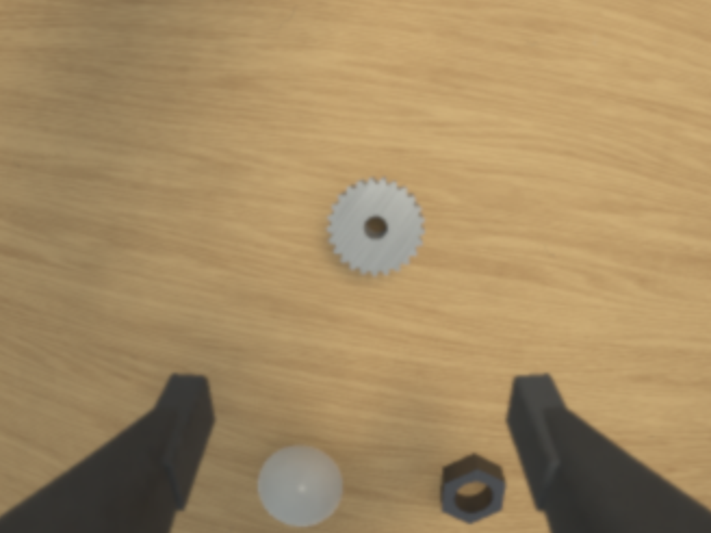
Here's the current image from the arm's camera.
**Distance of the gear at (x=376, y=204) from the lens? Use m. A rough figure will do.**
0.23m

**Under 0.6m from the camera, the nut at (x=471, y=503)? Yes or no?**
yes

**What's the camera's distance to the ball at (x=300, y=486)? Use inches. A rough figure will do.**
9in

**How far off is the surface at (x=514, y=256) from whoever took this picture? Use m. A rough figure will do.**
0.25m

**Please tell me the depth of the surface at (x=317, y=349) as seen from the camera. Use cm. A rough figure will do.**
27cm

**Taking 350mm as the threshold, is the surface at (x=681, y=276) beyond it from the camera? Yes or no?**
no

